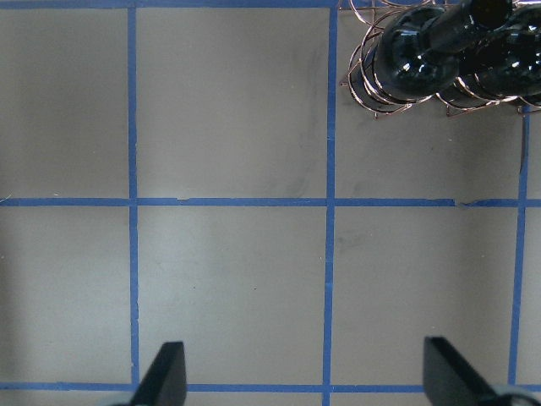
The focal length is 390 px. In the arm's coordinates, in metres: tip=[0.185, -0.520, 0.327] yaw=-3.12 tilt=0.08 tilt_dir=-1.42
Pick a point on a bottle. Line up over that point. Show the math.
Bottle: at (414, 61)
Spot straight below the gripper: (286, 246)
Gap right in the picture ≈ 0.098 m
Gap up in the picture ≈ 0.164 m
Picture right, in the arm's axes = (cos(yaw), sin(yaw)) = (cos(-3.12), sin(-3.12)) = (-1.000, -0.022)
Picture up, in the arm's axes = (-sin(yaw), cos(yaw)) = (0.022, -1.000)
Move = gap right · picture right + gap up · picture up = 0.098 · (-1.000, -0.022) + 0.164 · (0.022, -1.000) = (-0.094, -0.166) m
Target = tip + move = (0.185, -0.520) + (-0.094, -0.166) = (0.091, -0.686) m
Length of the move = √((-0.094)² + (-0.166)²) = 0.191 m
Lined up already (within 0.02 m)? 0.191 ≥ 0.02, so no
